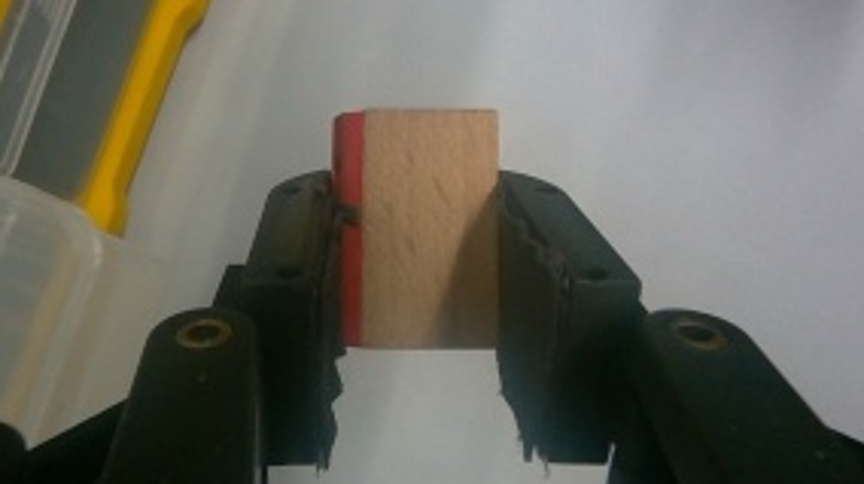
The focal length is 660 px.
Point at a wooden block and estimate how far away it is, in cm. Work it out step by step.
Pixel: (415, 156)
Opposite edges: (416, 111), (416, 345)
Size in the image = 345 - 111 = 234 px
True size ≈ 3.1 cm
Distance from the camera = focal length * true size / size in the image = 660 * 3.1 / 234 = 8.7 cm
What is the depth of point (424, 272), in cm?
8.6
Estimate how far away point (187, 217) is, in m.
0.283
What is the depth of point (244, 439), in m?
0.055
